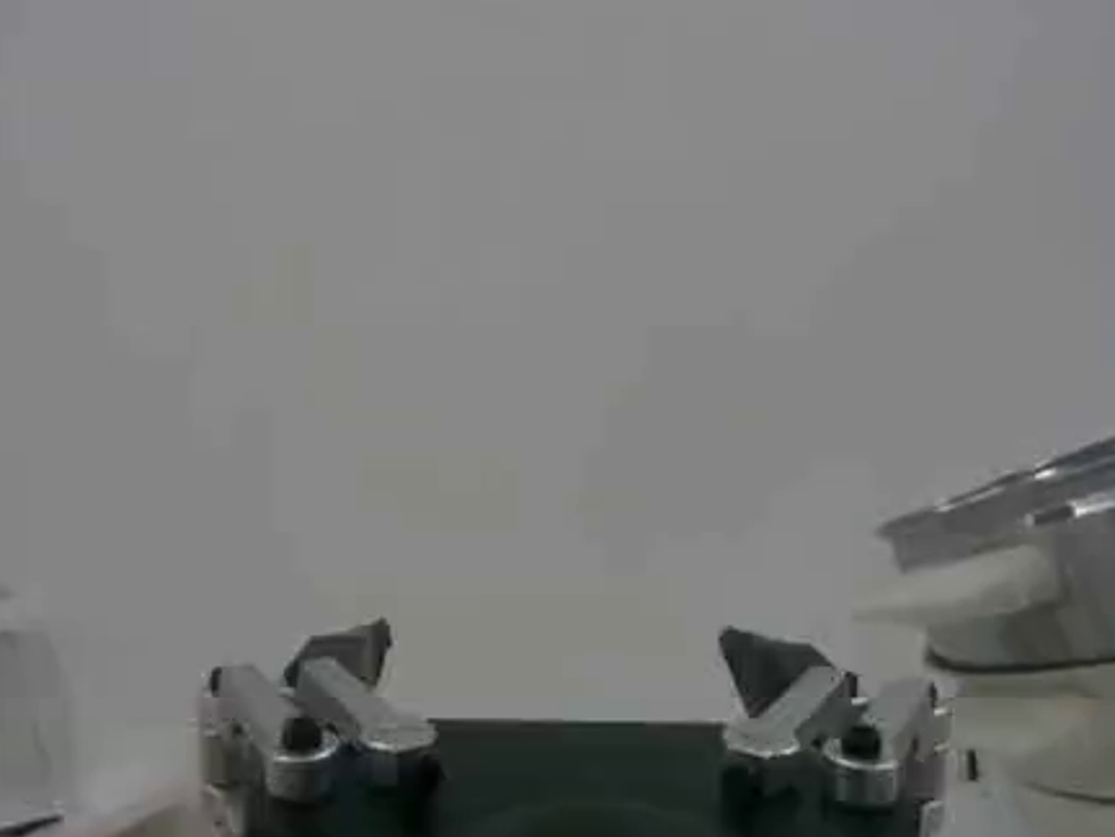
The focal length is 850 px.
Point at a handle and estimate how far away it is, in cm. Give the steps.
Position in the image: (994, 585)
Endpoints: (858, 616), (1055, 571)
Apparent span = sqrt((1055 - 858)^2 + (616 - 571)^2) = 202 px
Physical span: about 8.8 cm
Distance from the camera = focal length * physical span / apparent span = 850 * 8.8 / 202 = 37.0 cm
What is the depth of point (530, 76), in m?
0.726
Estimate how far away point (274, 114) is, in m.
0.725
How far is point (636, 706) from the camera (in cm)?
67.9
